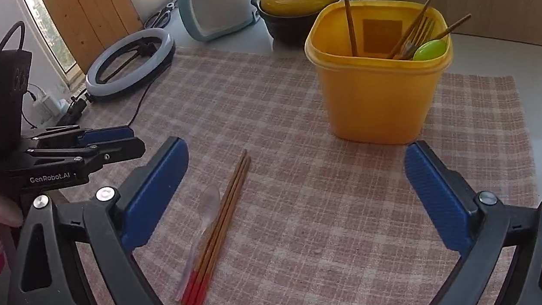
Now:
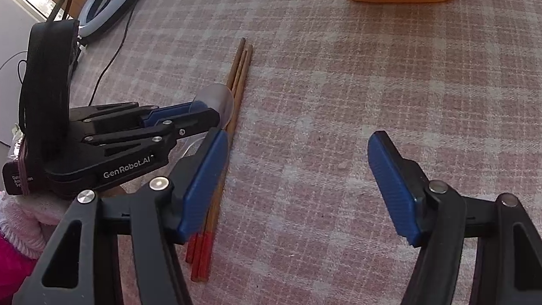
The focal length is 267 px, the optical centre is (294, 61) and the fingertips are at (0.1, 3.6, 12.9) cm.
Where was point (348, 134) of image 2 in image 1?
[323, 231]
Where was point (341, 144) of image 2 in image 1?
[318, 237]
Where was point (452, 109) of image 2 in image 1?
[397, 220]
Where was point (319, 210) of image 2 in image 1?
[299, 278]
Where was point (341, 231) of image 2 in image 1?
[313, 293]
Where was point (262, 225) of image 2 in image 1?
[256, 286]
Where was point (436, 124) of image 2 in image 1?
[385, 229]
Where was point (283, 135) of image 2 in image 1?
[277, 227]
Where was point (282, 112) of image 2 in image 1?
[277, 211]
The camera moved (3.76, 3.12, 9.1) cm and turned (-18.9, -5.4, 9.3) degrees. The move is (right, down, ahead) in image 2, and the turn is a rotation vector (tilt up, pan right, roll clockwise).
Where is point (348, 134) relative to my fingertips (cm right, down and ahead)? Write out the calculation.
In image 1: (323, 231)
Lens distortion: too large to triangulate
Estimated depth: about 18.5 cm
Right of the camera: about 3.9 cm
Down from the camera: about 5.2 cm
From the fingertips = (right, down, depth) - fingertips = (3.9, 5.2, 18.5) - (0.1, 3.6, 12.9) = (3.8, 1.6, 5.6) cm
Between the fingers? no
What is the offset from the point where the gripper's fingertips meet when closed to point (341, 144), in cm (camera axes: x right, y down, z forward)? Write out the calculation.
In image 1: (318, 237)
Lens distortion: too large to triangulate
Estimated depth: about 18.3 cm
Right of the camera: about 3.4 cm
Down from the camera: about 5.9 cm
From the fingertips = (right, down, depth) - fingertips = (3.4, 5.9, 18.3) - (0.1, 3.6, 12.9) = (3.3, 2.3, 5.4) cm
Between the fingers? no
